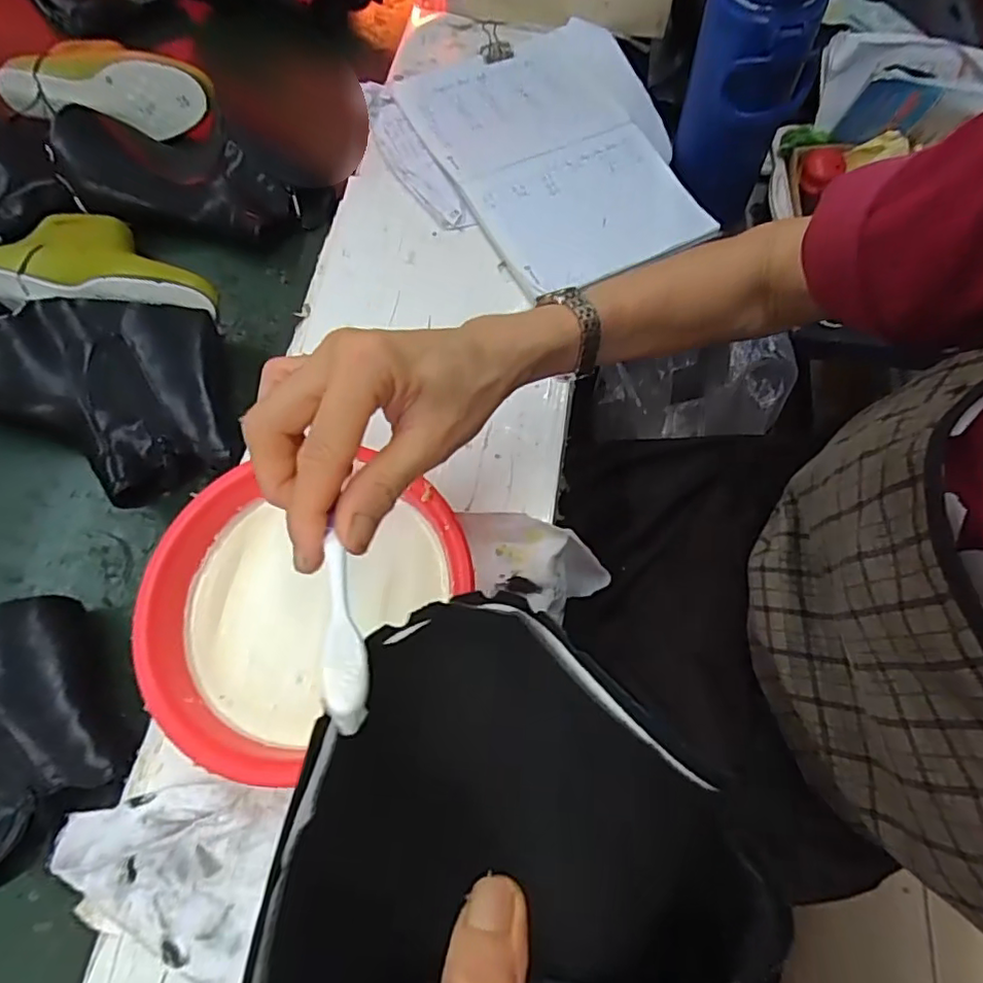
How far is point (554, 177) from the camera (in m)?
0.59
